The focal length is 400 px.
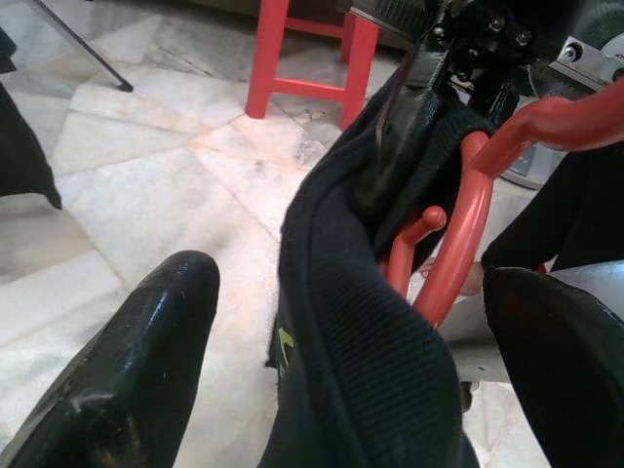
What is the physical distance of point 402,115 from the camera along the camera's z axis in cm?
12.4

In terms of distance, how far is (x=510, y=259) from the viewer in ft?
2.752

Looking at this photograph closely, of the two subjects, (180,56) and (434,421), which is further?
(180,56)

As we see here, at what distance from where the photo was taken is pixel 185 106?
43.68 inches

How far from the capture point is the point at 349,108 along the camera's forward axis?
1112 mm

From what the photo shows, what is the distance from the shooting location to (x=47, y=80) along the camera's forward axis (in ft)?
3.517

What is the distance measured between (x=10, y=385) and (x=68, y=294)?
0.179 meters

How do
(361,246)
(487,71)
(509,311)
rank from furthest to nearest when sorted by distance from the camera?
(487,71) → (361,246) → (509,311)

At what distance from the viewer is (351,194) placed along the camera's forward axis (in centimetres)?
12.9

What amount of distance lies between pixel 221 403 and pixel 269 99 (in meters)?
0.853

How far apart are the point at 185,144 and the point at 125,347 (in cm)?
105.7

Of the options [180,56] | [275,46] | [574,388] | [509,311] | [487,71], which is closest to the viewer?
[574,388]

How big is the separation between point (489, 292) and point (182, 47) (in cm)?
137.9

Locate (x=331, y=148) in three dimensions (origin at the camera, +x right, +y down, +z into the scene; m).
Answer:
(0.007, -0.033, 0.151)

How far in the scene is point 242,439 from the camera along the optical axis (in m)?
0.705

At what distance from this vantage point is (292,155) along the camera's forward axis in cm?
108.4

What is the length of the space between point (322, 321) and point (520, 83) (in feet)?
0.377

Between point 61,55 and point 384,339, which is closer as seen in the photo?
point 384,339

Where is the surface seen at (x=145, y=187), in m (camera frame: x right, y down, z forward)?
(-0.408, -0.115, 0.949)

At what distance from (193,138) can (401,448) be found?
3.544ft

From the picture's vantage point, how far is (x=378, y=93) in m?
0.153

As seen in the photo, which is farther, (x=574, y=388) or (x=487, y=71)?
(x=487, y=71)

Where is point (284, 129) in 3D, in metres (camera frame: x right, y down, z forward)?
(-0.086, -0.305, 1.129)
